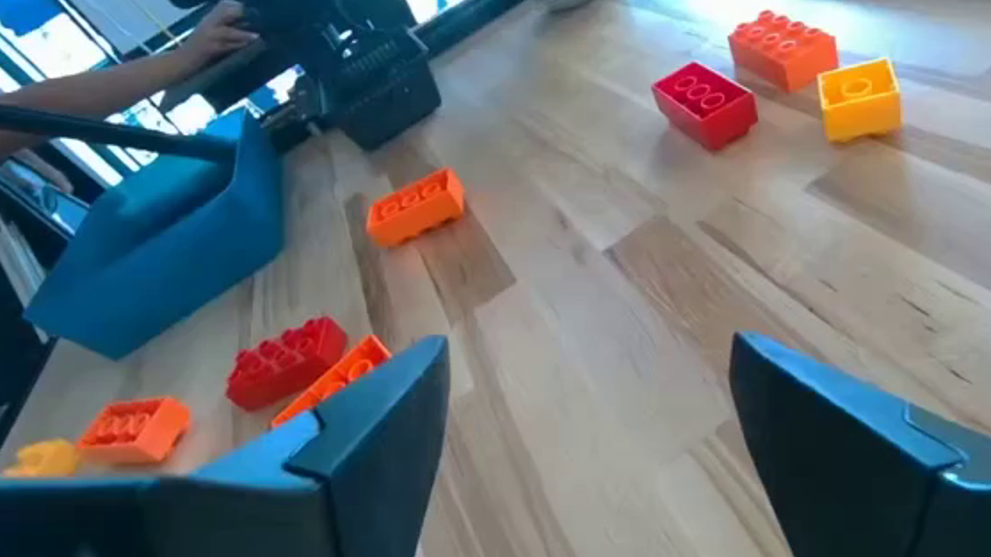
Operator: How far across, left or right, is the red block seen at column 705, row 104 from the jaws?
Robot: 81 mm to the right
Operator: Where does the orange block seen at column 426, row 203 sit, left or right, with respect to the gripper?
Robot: left
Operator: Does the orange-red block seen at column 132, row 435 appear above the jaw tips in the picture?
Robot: no
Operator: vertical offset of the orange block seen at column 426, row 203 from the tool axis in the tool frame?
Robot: 45 mm down
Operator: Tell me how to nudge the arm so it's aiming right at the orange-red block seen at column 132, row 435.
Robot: 247 mm to the left / 157 mm down
